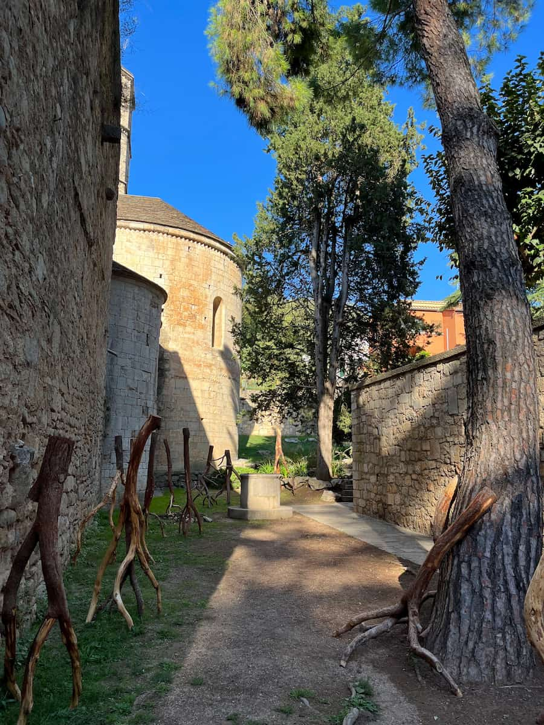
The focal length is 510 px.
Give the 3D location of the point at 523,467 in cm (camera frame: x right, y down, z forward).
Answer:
(156, 65, 318)

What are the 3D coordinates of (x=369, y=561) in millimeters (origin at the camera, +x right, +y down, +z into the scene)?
(1130, 2306, 5930)

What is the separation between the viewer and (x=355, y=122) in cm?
1442

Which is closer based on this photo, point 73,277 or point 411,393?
point 73,277

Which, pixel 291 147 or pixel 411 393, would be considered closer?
pixel 411 393

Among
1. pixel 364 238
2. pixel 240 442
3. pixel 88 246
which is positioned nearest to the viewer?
pixel 88 246

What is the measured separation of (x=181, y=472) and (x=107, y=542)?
9.31 meters

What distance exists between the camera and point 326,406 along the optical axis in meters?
14.3

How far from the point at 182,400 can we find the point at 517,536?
1526 cm

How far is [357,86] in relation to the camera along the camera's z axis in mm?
7160

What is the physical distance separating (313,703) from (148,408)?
10.7 meters

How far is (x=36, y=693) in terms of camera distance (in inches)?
98.0

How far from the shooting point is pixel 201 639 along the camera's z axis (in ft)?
11.3

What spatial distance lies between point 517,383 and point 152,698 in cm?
280

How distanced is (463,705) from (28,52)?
13.4ft

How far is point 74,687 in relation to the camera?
2268 millimetres

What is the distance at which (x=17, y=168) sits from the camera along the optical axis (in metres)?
2.68

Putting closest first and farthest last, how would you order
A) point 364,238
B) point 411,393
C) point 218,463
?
point 411,393
point 364,238
point 218,463

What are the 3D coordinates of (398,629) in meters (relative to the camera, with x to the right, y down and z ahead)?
(0.93, 1.96, 3.74)

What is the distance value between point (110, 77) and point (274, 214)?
361 inches

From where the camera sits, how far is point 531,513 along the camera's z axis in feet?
10.3

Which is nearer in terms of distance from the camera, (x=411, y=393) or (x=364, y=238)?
(x=411, y=393)

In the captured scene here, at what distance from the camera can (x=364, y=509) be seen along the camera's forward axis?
988cm
